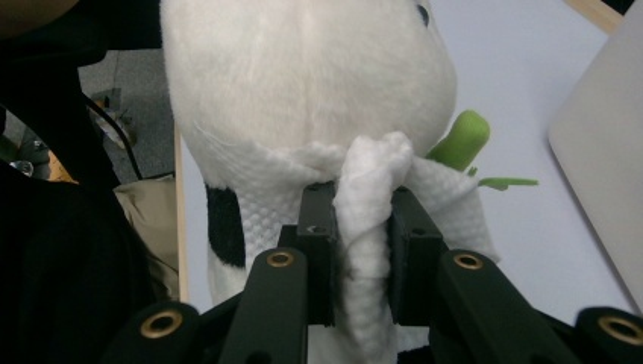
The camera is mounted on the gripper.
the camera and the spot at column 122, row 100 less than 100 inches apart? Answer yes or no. Yes.
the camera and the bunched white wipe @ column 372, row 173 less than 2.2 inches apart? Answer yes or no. No.
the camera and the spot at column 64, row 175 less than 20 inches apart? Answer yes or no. No.
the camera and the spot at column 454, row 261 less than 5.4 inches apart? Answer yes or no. Yes.
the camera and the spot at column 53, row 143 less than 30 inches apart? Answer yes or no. Yes.
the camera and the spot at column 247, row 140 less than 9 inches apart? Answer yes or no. Yes.
